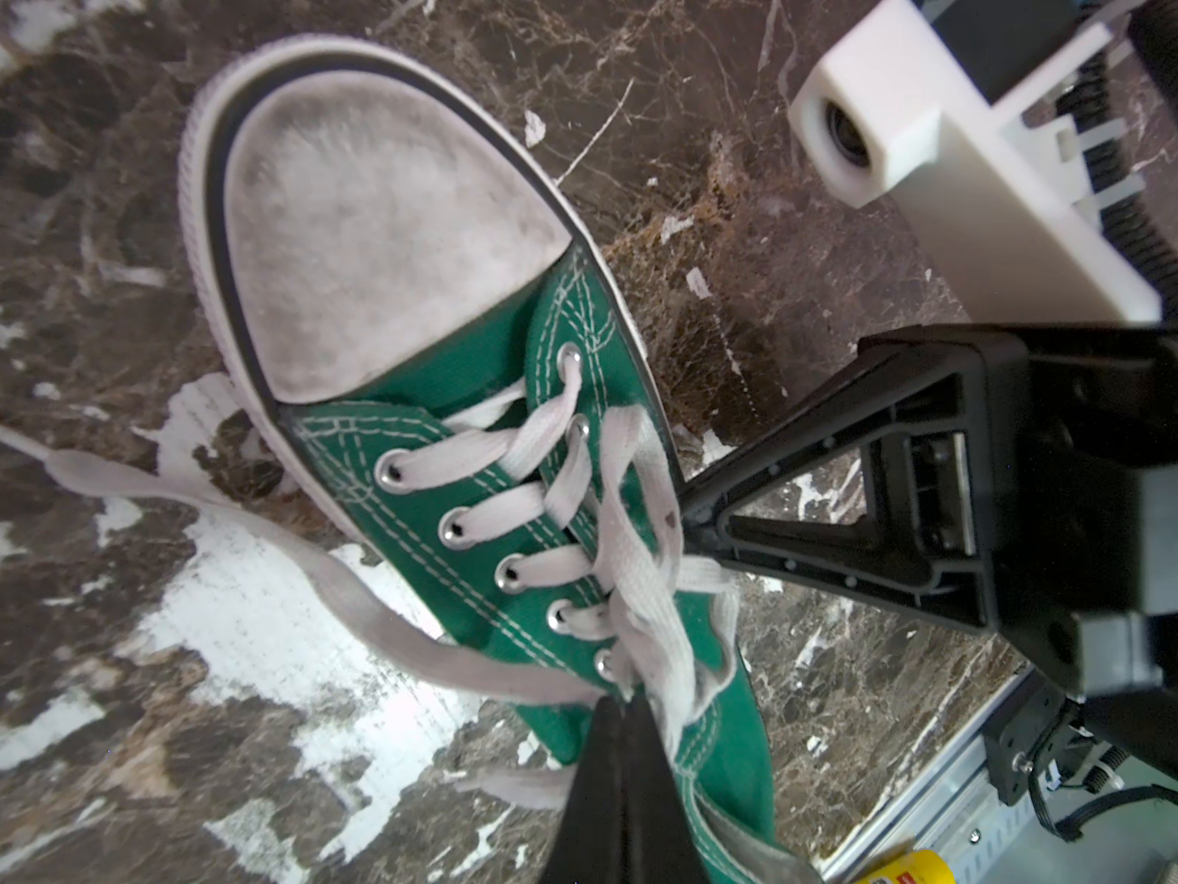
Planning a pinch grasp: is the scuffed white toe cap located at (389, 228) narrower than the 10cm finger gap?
Yes

